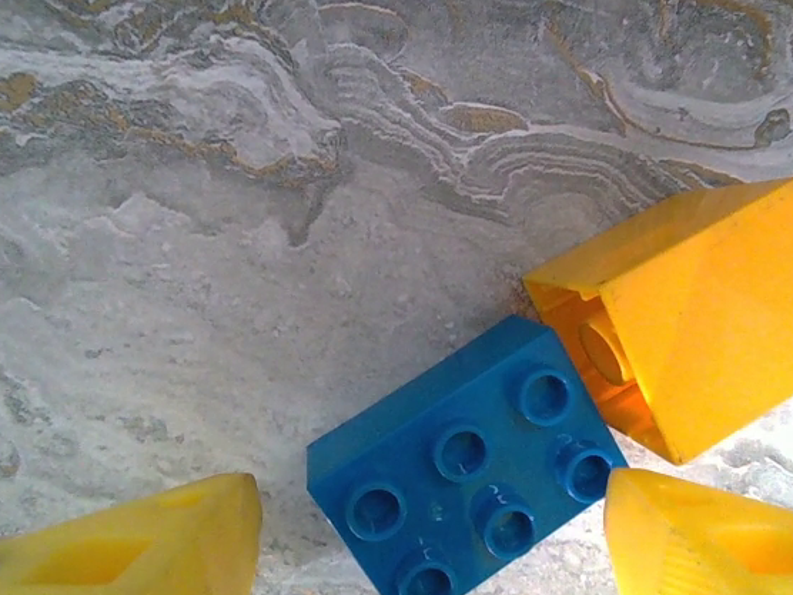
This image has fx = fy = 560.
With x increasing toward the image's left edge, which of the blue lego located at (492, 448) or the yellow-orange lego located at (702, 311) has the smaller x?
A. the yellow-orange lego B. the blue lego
A.
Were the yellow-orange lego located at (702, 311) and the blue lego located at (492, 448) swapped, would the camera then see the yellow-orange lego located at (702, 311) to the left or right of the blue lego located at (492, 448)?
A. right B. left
B.
